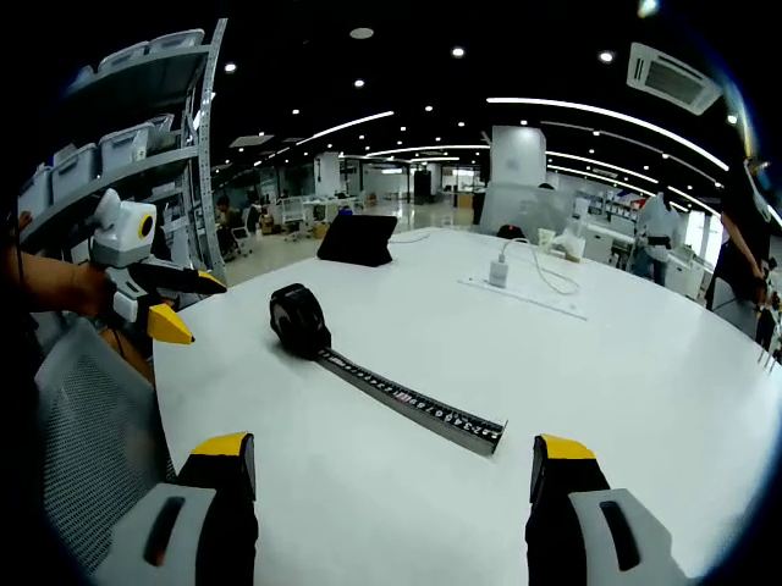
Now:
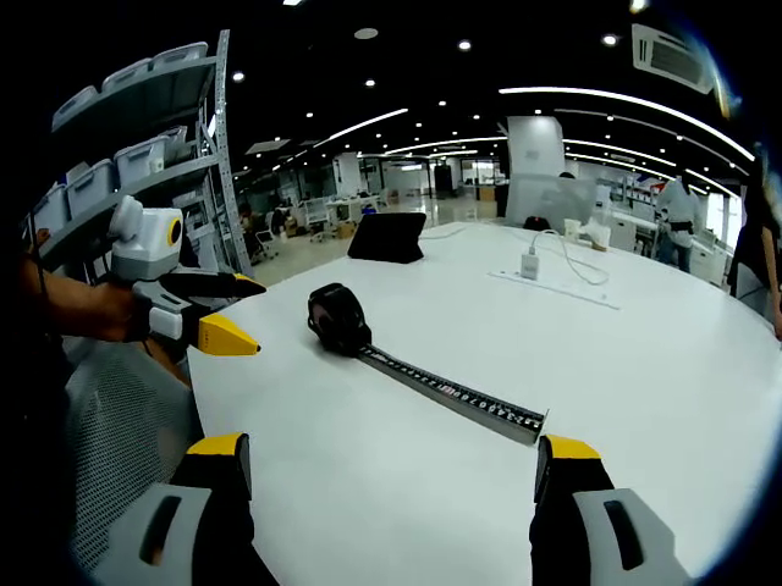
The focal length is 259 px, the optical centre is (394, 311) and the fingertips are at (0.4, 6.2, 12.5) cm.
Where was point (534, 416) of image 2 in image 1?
[492, 426]
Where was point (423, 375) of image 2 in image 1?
[380, 381]
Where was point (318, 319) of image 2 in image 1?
[278, 320]
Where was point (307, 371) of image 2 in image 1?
[266, 372]
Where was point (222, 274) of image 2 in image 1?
[188, 269]
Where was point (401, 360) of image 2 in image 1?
[358, 365]
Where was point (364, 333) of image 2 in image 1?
[323, 336]
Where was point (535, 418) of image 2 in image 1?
[494, 428]
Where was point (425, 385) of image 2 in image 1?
[381, 391]
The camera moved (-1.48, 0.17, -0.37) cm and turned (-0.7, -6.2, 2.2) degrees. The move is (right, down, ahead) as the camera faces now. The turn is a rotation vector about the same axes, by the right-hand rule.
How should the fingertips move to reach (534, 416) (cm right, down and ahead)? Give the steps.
In image 1: (492, 426)
Lens distortion: too large to triangulate
Depth by eye ≈ 19.4 cm
Right of the camera ≈ 12.5 cm
Down from the camera ≈ 9.4 cm
Offset = (right, down, depth) − fingertips = (12.5, 9.4, 19.4) − (0.4, 6.2, 12.5) = (12.1, 3.2, 6.9) cm
Would closing now pinch that exact spot? no
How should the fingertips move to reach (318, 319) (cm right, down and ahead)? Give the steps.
In image 1: (278, 320)
Lens distortion: small
Corrected for the turn = (278, 320) rotated by (0.7, 6.2, -2.2) degrees = (311, 320)
Shift in x = 311 − 318 = -7 px, too small to triangulate
Depth by eye ≈ 34.0 cm
Right of the camera ≈ -10.4 cm
Down from the camera ≈ 1.0 cm
Offset = (right, down, depth) − fingertips = (-10.4, 1.0, 34.0) − (0.4, 6.2, 12.5) = (-10.8, -5.2, 21.5) cm
Would closing now pinch that exact spot? no
